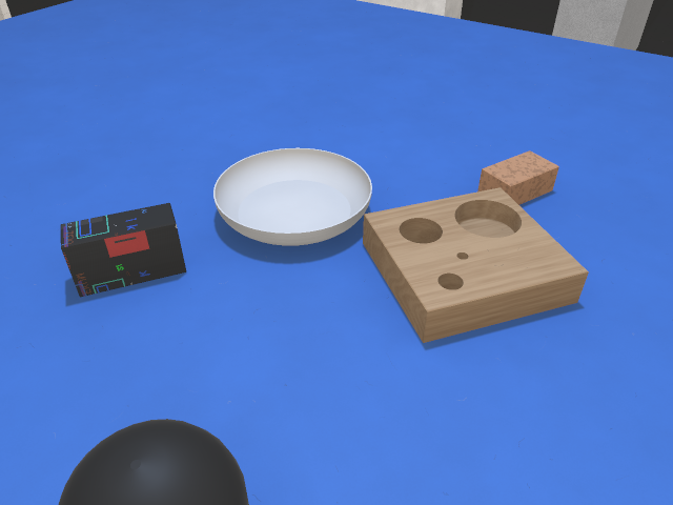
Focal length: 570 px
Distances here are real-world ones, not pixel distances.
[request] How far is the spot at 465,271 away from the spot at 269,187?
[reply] 18 cm
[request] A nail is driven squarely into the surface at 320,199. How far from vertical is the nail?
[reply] 0°
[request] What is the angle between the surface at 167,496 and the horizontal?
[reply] 24°
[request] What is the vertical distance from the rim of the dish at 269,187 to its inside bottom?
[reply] 2 cm
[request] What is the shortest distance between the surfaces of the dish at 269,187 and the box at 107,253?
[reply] 3 cm
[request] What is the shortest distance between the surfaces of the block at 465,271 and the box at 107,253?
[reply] 12 cm
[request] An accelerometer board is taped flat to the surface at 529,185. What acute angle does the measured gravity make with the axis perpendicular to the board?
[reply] 89°
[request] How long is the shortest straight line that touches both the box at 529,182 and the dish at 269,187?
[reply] 8 cm
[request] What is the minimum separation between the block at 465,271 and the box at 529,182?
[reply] 1 cm
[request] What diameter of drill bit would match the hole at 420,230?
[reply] 3 cm
